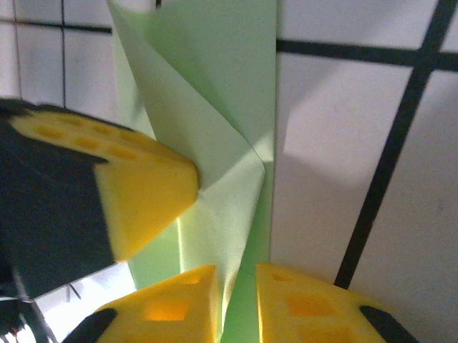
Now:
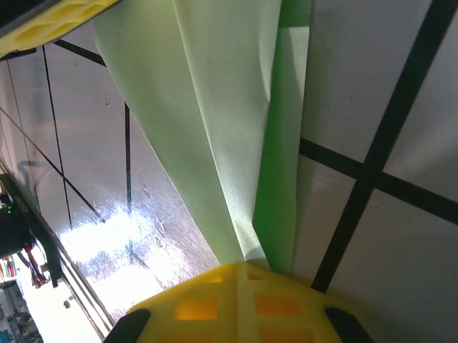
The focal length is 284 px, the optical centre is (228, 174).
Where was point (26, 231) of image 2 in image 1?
[16, 316]
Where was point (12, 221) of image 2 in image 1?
[3, 307]
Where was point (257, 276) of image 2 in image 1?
on the gripper
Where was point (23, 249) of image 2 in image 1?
[9, 333]
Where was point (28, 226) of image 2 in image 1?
[19, 311]
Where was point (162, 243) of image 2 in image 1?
out of view
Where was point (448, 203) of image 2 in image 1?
out of view
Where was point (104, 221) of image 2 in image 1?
hidden
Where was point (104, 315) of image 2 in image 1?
out of view
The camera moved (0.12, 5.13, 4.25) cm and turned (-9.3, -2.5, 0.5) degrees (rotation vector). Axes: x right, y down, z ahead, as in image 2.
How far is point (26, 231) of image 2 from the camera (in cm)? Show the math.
In image 1: (16, 316)
Lens distortion: small
With the camera's turn undone = (16, 316) rotated by (9.3, 2.5, -0.5) degrees = (48, 261)
Shift in y = 261 − 231 = 30 px
Pixels from centre = 261 − 174 = 87 px
Depth = (focal length × move down − pixels from centre × move ahead) / shift = (284 × 5.13 − 87 × 4.25) / 30 = (1456.92 − 369.75) / 30 = 1087.17 / 30 = 36.2 cm
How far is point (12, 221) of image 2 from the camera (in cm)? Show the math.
In image 1: (3, 307)
Lens distortion: small
With the camera's turn undone = (3, 307) rotated by (9.3, 2.5, -0.5) degrees = (36, 253)
Shift in y = 253 − 221 = 32 px
Pixels from centre = 253 − 174 = 79 px
Depth = (focal length × move down − pixels from centre × move ahead) / shift = (284 × 5.13 − 79 × 4.25) / 32 = (1456.92 − 335.75) / 32 = 1121.17 / 32 = 35.0 cm
